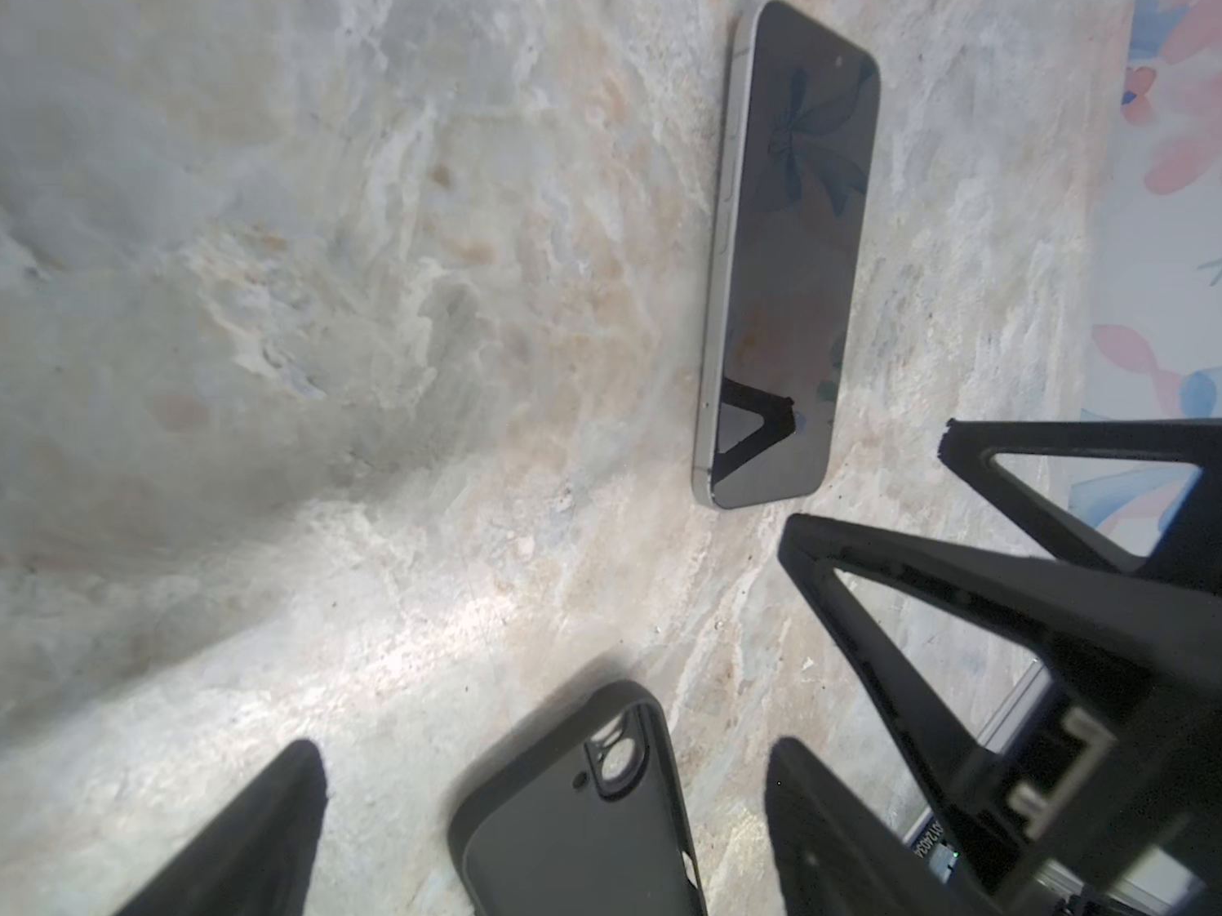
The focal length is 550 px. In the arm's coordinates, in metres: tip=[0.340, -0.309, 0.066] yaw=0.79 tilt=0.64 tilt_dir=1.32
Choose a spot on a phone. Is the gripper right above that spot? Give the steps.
Phone: pixel (784, 255)
Going straight down, the gripper lands at: (422, 637)
Offset right in the image ≈ 0.124 m
Offset up in the image ≈ 0.098 m
Image right, in the arm's axes = (cos(yaw), sin(yaw)) = (cos(0.79), sin(0.79)) = (0.704, 0.710)
Image up, in the arm's axes = (-sin(yaw), cos(yaw)) = (-0.710, 0.704)
Move = offset right × image right + offset up × image up = 0.124 × (0.704, 0.710) + 0.098 × (-0.710, 0.704) = (0.018, 0.157) m
Target = tip + move = (0.340, -0.309) + (0.018, 0.157) = (0.358, -0.152) m
Length of the move = √(0.018² + 0.157²) = 0.158 m
Lined up (within 0.02 m)? 0.158 ≥ 0.02, so no
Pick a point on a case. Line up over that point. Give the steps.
Case: pixel (571, 833)
Going straight down, the gripper lands at: (422, 637)
Offset right in the image ≈ 0.048 m
Offset up in the image ≈ -0.077 m
Image right, in the arm's axes = (cos(yaw), sin(yaw)) = (cos(0.79), sin(0.79)) = (0.704, 0.710)
Image up, in the arm's axes = (-sin(yaw), cos(yaw)) = (-0.710, 0.704)
Move = offset right × image right + offset up × image up = 0.048 × (0.704, 0.710) + (-0.077) × (-0.710, 0.704) = (0.088, -0.020) m
Target = tip + move = (0.340, -0.309) + (0.088, -0.020) = (0.428, -0.329) m
Length of the move = √(0.088² + (-0.020)²) = 0.090 m
Lined up before the move (within 0.02 m)? 0.090 ≥ 0.02, so no
